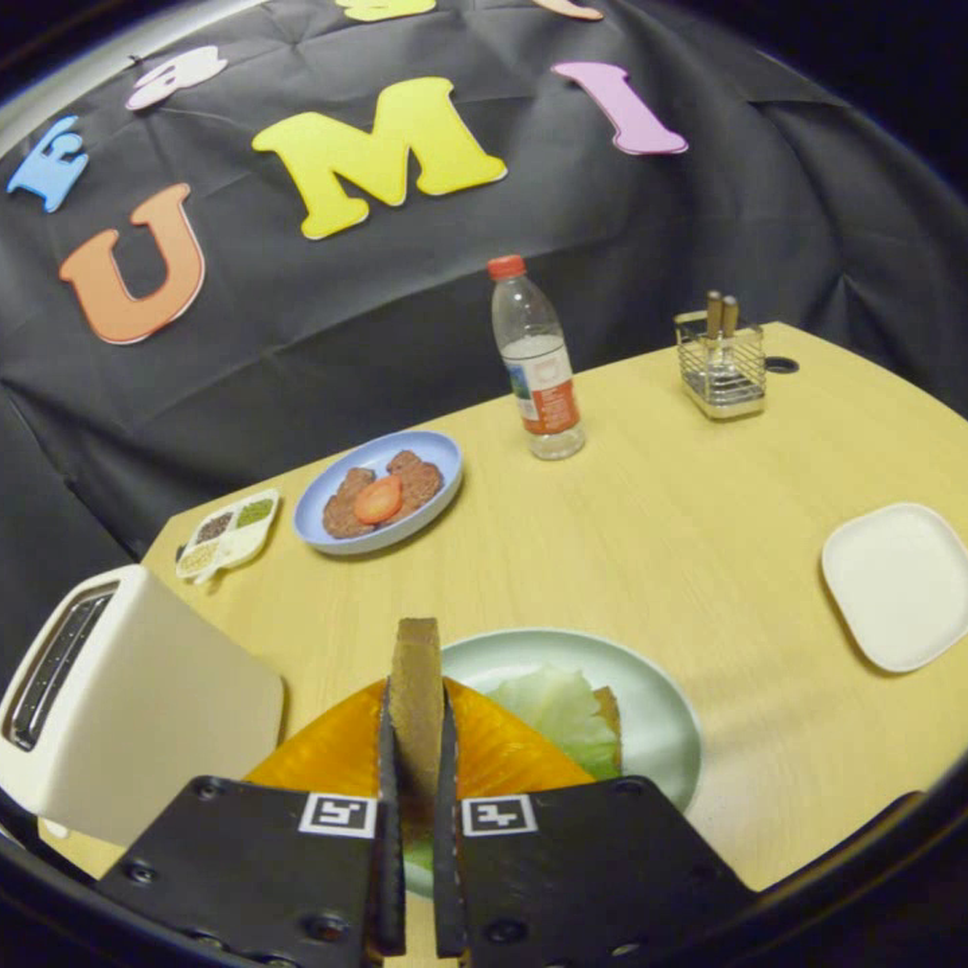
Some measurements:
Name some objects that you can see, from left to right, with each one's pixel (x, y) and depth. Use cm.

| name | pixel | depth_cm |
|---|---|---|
| colorful letter | [110, 311] | 59.8 |
| brown meat patty | [339, 520] | 47.7 |
| tomato slice | [381, 499] | 46.4 |
| brown meat patty | [421, 480] | 48.1 |
| blue plate | [440, 449] | 52.0 |
| plastic bottle | [529, 335] | 36.9 |
| light green plate | [660, 734] | 16.9 |
| metal wire basket | [725, 377] | 37.1 |

